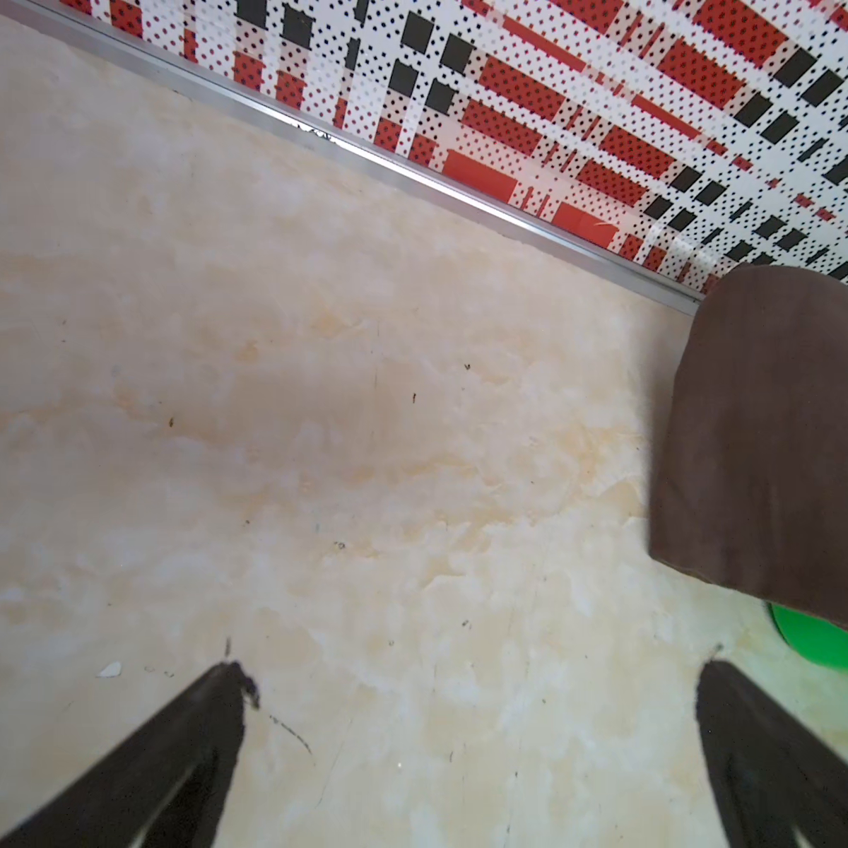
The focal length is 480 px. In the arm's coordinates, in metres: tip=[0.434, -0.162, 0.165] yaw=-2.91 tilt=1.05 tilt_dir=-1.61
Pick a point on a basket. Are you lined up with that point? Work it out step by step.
Basket: pixel (847, 663)
Spot straight below the gripper: (325, 700)
Offset right in the image ≈ 0.337 m
Offset up in the image ≈ 0.020 m
Image right, in the arm's axes = (cos(yaw), sin(yaw)) = (cos(-2.91), sin(-2.91)) = (-0.973, -0.230)
Image up, in the arm's axes = (-sin(yaw), cos(yaw)) = (0.230, -0.973)
Move = offset right × image right + offset up × image up = 0.337 × (-0.973, -0.230) + 0.020 × (0.230, -0.973) = (-0.323, -0.097) m
Target = tip + move = (0.434, -0.162) + (-0.323, -0.097) = (0.111, -0.259) m
Distance to move = √((-0.323)² + (-0.097)²) = 0.337 m
Lined up (within 0.02 m)? 0.337 ≥ 0.02, so no
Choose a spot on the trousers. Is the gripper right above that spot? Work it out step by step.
Trousers: pixel (788, 441)
Spot straight below the gripper: (325, 700)
Offset right in the image ≈ 0.265 m
Offset up in the image ≈ 0.140 m
Image right, in the arm's axes = (cos(yaw), sin(yaw)) = (cos(-2.91), sin(-2.91)) = (-0.973, -0.230)
Image up, in the arm's axes = (-sin(yaw), cos(yaw)) = (0.230, -0.973)
Move = offset right × image right + offset up × image up = 0.265 × (-0.973, -0.230) + 0.140 × (0.230, -0.973) = (-0.226, -0.197) m
Target = tip + move = (0.434, -0.162) + (-0.226, -0.197) = (0.208, -0.359) m
Distance to move = √((-0.226)² + (-0.197)²) = 0.300 m
Lined up (within 0.02 m)? 0.300 ≥ 0.02, so no
